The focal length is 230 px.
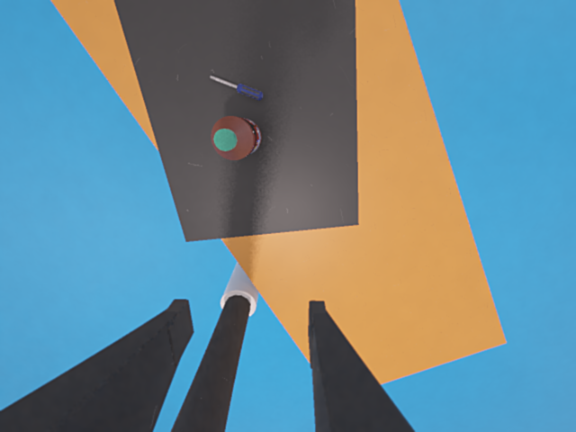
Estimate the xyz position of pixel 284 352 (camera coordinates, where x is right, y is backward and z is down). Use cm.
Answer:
(-2.3, -174.8, 101.5)

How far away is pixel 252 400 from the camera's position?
194.4 cm

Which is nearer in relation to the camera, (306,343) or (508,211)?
(306,343)

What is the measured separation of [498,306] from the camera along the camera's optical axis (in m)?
1.562

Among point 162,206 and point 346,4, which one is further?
point 162,206

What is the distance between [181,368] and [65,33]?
217.3 centimetres

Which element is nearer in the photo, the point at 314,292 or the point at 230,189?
the point at 230,189

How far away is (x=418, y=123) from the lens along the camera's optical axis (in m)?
0.457

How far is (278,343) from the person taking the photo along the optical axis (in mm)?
1719

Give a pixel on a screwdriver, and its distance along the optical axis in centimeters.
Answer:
[242,89], 42.9 centimeters

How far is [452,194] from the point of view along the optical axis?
50.5 cm

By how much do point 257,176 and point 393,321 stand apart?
52.0 cm

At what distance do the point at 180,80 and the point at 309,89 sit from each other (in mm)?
242

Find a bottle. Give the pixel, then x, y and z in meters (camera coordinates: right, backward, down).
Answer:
[235, 138], at (-0.076, -0.337, -0.112)

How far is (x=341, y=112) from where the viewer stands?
453 mm

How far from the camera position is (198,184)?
1.667ft

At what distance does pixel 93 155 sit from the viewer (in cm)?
127.3

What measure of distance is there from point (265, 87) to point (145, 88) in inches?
9.03

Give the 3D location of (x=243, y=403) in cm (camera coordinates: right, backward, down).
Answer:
(-37.2, -196.2, 156.7)
